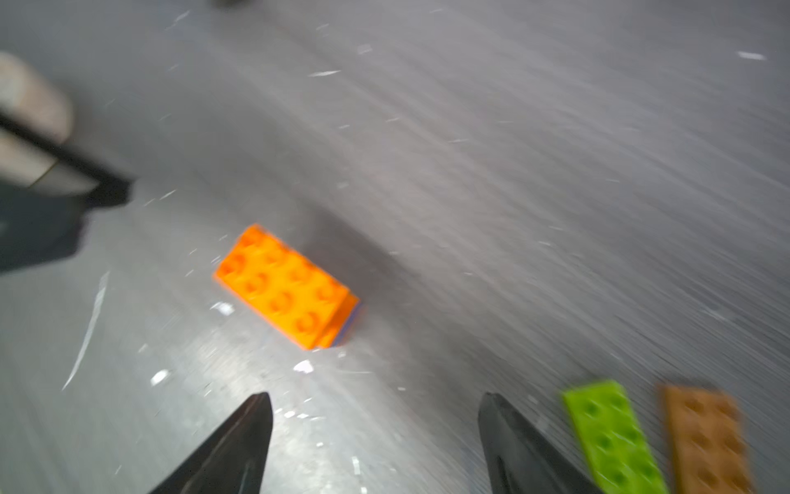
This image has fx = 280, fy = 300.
Q: After flipping this image so top swaps with bottom, is the orange brick at (703, 417) on the left or right?
A: Right
Q: Assuming the lens faces south, is the orange-and-blue lego assembly at (308, 306) west or east of the orange brick at (703, 417)?
A: East
